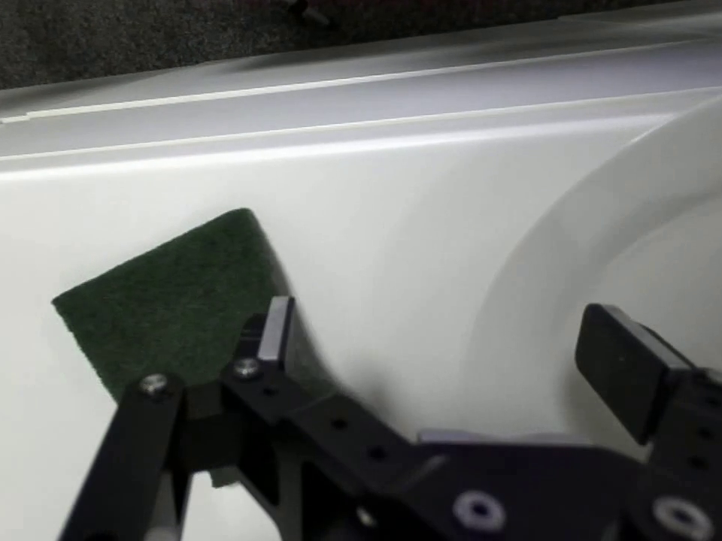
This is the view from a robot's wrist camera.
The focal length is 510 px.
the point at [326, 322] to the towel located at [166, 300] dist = 7.8 cm.
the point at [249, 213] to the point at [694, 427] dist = 17.8 cm.
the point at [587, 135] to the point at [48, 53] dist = 122.4 cm.
